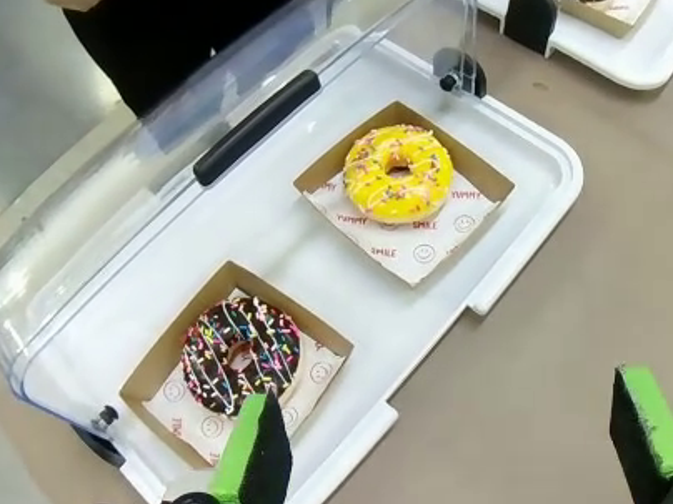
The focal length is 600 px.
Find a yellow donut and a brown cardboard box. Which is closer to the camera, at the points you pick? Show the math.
Yellow donut: pixel (398, 168), depth ≈ 52.5 cm
Brown cardboard box: pixel (595, 14), depth ≈ 62.9 cm
Depths: 52.5 < 62.9
Closer: yellow donut
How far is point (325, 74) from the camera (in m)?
0.37
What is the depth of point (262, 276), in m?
0.49
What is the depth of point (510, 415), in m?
0.44
